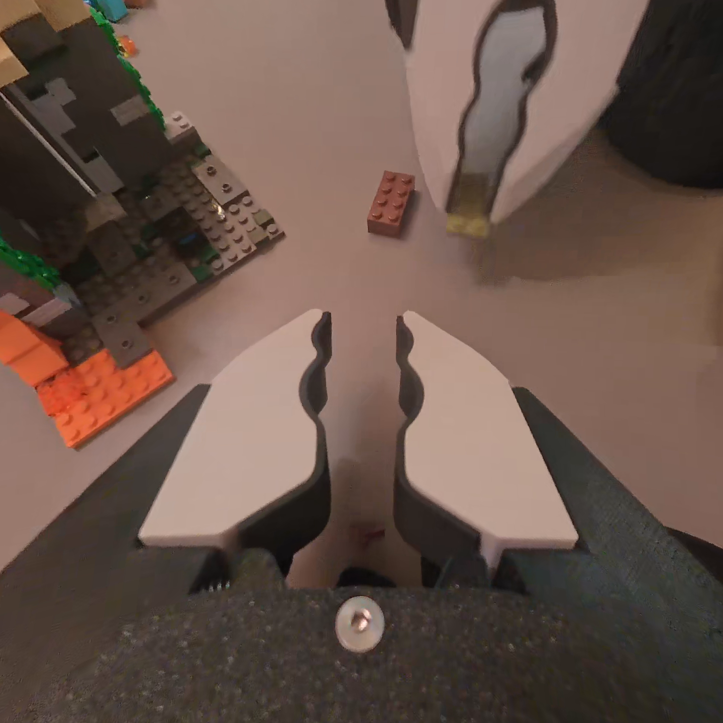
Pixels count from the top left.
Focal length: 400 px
Operator: How far from the camera would you say the yellow brick seen at (469,223) is?
Robot: 15.9cm
Operator: From where this photo was taken, how far away is the half-built lego model seen at (57,186)?
Robot: 19.5cm
Operator: Hey, which is nearer the camera, the bench seen at (563,385) or the brown brick seen at (391,202)?
Robot: the bench
Operator: I want the one farther from the camera, the spot at pixel (442,349) or the spot at pixel (148,29).
Robot: the spot at pixel (148,29)
Operator: Which object lies further away from the lens, the spot at pixel (88,126) or the spot at pixel (520,397)?
Robot: the spot at pixel (88,126)
Operator: Can you estimate how far the half-built lego model seen at (57,186) is from the bench seen at (563,385)?
Robot: 25.0cm
Operator: What's the spatial distance between the yellow brick seen at (469,223) and the spot at pixel (66,277)?
Robot: 19.1cm
Operator: Distance from camera: which is greater, the spot at pixel (66,277) or the spot at pixel (577,397)?
Robot: the spot at pixel (66,277)
